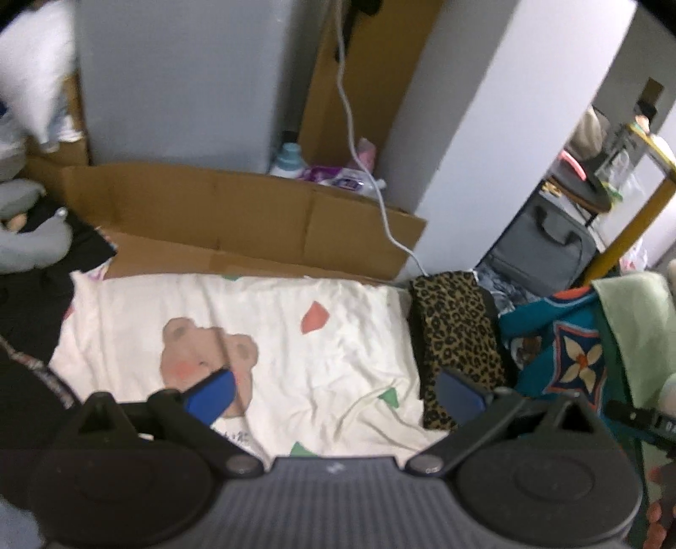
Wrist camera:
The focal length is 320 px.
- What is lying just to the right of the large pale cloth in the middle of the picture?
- It is a folded piece of leopard-print fabric.
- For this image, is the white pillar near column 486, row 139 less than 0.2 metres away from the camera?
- Nope.
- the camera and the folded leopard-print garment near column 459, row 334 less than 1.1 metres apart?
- Yep.
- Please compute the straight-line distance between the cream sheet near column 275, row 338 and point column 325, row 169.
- 0.367 metres.
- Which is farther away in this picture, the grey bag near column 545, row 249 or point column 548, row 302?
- The grey bag near column 545, row 249.
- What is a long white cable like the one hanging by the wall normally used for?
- Carrying power or signals
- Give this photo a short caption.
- Robot gripper above a bear-print cloth
